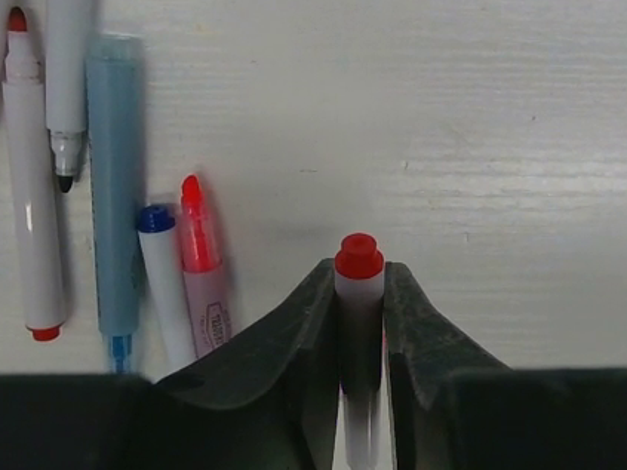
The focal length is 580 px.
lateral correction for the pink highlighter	left
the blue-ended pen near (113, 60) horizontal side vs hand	left
